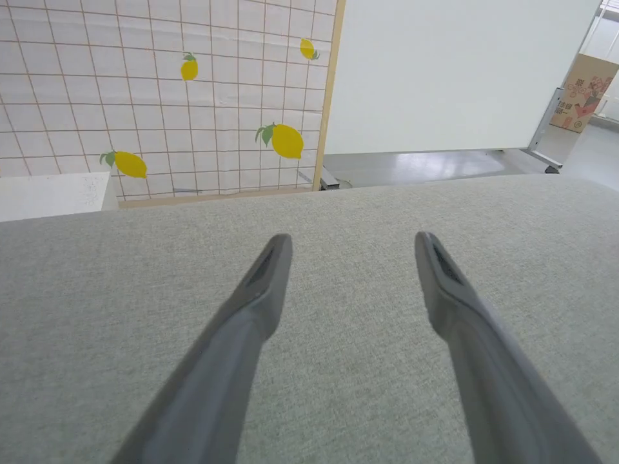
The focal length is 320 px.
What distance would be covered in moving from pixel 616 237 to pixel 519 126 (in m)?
1.255

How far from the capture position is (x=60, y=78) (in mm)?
552

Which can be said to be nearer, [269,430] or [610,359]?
[269,430]

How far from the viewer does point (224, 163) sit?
0.748 meters

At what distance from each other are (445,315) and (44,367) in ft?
0.527

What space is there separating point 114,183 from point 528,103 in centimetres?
148.9

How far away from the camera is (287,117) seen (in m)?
0.729

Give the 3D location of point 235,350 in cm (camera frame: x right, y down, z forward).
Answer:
(-1.6, 2.6, 7.1)

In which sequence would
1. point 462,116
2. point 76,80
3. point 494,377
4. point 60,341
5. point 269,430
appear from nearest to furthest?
point 494,377 < point 269,430 < point 60,341 < point 76,80 < point 462,116

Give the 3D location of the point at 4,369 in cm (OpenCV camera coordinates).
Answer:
(-12.5, 5.7, 13.6)

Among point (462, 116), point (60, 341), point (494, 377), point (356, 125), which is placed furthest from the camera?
point (462, 116)

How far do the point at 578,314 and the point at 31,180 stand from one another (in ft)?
2.761

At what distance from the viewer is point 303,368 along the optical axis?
5.82 inches

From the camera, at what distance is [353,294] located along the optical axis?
0.188 m

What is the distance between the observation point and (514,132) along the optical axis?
1.295m

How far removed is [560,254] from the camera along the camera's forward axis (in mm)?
247

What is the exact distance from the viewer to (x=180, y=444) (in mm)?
54

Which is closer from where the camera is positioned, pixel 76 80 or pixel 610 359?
pixel 610 359

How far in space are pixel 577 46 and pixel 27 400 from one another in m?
1.746

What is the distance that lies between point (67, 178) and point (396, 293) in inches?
27.79

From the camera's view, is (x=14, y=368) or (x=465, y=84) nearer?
(x=14, y=368)

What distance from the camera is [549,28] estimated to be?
1016mm

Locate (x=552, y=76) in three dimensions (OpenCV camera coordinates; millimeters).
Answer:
(1001, -646, 1166)
